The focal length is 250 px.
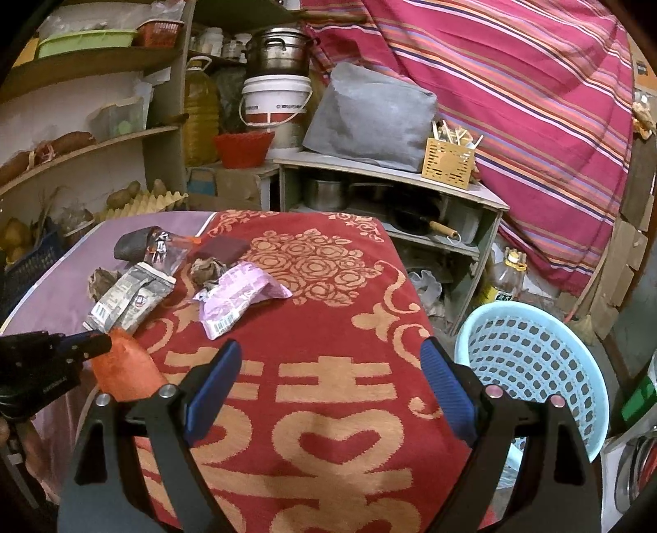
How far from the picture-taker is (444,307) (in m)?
0.973

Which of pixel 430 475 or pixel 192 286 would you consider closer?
pixel 430 475

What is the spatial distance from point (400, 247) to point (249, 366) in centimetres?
97.4

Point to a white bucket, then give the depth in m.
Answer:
(275, 107), 0.843 m

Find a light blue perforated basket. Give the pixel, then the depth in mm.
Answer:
[534, 361], 279 mm

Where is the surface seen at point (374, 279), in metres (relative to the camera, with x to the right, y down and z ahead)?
(0.060, 0.013, 0.335)

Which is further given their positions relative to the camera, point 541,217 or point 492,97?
point 541,217

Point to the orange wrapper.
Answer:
[122, 369]

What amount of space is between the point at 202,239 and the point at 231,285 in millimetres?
206

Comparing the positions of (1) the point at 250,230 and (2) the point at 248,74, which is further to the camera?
(2) the point at 248,74

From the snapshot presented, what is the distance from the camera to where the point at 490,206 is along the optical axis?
2.089 feet

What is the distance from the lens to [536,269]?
105.6cm

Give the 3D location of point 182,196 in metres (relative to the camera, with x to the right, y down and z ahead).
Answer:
(-0.543, -0.270, 0.793)

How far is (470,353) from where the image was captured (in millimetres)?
306

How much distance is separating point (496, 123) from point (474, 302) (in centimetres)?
82.1

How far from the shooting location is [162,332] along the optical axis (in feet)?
0.741

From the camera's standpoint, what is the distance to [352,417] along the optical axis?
0.575ft

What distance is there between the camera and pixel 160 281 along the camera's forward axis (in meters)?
0.256

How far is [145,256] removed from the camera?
284 millimetres

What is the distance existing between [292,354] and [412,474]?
0.151 meters
